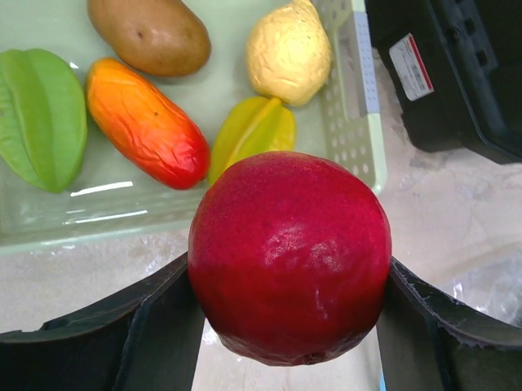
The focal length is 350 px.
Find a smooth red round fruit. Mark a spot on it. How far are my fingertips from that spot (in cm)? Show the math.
Where the fingertips would meet: pixel (292, 255), depth: about 14.8 cm
Smooth red round fruit: pixel (289, 242), depth: about 9.8 cm
Forward = object depth - fingertip depth = 9.8 - 14.8 = -5.0 cm
Right of the fingertips: about 0.2 cm
Down from the fingertips: about -1.2 cm
Straight-line distance = sqrt(forward^2 + right^2 + down^2) = sqrt((-5.0)^2 + 0.2^2 + (-1.2)^2) = 5.1 cm
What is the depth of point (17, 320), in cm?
26.3
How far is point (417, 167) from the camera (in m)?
0.383
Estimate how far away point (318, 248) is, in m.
0.099
